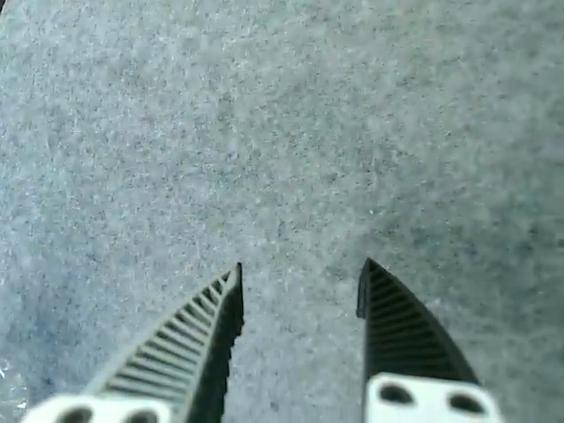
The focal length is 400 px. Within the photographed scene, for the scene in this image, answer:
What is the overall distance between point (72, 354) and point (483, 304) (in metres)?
0.277

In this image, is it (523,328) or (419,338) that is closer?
(419,338)

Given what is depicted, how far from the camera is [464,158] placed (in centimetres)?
18.0

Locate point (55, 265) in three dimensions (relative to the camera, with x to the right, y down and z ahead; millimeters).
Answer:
(-173, 40, 307)

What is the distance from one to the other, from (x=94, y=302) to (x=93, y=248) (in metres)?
0.039

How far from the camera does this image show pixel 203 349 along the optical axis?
89 millimetres

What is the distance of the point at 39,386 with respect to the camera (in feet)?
1.003

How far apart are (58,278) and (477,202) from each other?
0.958ft

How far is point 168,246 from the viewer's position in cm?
26.0

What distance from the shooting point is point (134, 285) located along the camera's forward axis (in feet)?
0.894

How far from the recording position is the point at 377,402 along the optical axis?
0.071 meters

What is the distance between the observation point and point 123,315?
27.6 centimetres

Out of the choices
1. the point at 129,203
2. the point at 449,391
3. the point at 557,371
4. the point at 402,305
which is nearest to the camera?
the point at 449,391

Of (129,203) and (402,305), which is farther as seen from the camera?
(129,203)

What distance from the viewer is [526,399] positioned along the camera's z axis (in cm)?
16.0

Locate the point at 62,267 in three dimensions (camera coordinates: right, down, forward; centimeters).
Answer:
(-16.6, 4.1, 30.4)

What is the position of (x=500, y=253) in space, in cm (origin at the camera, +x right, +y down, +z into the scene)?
(9.4, 1.7, 17.0)

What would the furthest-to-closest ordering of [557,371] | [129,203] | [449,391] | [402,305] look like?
1. [129,203]
2. [557,371]
3. [402,305]
4. [449,391]

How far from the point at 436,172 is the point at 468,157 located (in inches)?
0.57

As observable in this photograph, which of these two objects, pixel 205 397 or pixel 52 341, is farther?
pixel 52 341

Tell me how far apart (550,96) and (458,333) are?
109 millimetres

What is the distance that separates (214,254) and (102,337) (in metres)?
0.115

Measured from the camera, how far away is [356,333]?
8.07 inches
